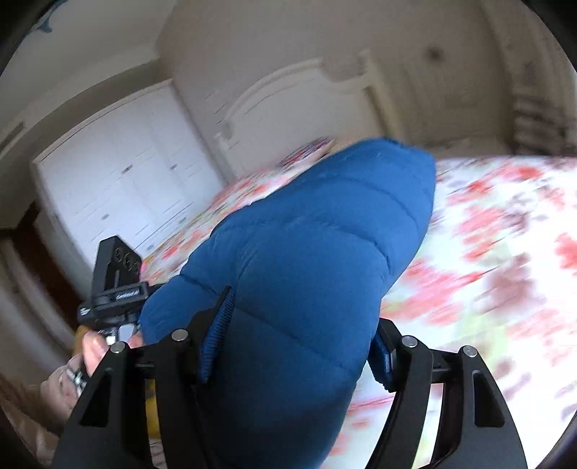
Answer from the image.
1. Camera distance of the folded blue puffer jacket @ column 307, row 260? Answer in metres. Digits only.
0.1
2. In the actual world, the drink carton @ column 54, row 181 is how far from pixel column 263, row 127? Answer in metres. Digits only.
not visible
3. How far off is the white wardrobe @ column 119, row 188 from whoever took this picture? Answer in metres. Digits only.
1.7
